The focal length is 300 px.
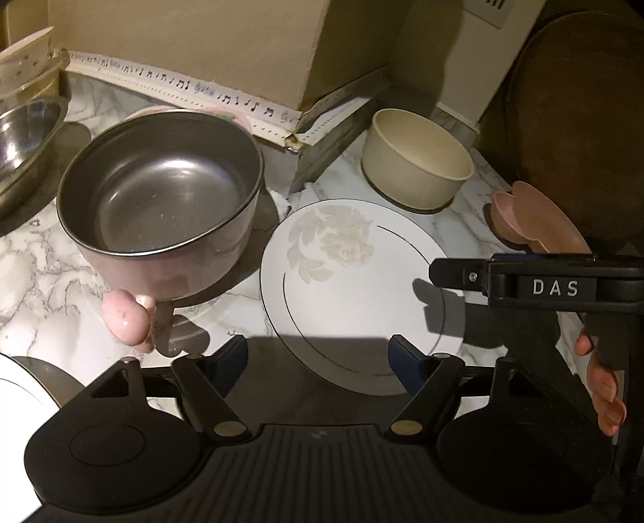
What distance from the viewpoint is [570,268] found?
0.317 feet

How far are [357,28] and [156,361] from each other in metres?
0.29

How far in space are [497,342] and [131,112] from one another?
1.440ft

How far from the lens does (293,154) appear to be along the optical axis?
0.21 metres

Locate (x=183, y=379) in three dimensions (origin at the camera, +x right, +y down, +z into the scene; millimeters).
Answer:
(-41, 34, 80)

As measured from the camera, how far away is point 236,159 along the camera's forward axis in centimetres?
18.6

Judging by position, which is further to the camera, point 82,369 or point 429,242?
point 429,242

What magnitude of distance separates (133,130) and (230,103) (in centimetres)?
8.6

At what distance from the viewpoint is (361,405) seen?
177 mm

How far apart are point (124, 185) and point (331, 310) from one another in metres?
0.17

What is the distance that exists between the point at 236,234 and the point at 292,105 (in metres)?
0.12

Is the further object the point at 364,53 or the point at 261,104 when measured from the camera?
the point at 364,53

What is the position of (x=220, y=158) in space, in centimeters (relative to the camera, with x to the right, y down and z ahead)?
(-6.9, -7.6, 19.3)

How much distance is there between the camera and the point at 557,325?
10.43 inches

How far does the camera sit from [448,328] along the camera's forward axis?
0.722ft

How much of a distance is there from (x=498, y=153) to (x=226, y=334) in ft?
1.49

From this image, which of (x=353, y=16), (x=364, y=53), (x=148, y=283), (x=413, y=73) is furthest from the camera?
(x=413, y=73)

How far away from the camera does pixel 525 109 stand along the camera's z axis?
0.29 m

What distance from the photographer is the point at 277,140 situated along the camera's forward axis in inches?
8.25

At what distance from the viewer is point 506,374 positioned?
0.250 feet

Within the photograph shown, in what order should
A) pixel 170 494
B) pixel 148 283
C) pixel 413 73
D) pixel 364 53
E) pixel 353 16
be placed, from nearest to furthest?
pixel 170 494 → pixel 148 283 → pixel 353 16 → pixel 364 53 → pixel 413 73

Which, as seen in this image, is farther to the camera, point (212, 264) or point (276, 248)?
point (276, 248)

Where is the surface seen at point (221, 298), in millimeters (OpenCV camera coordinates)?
(-65, 20, 194)
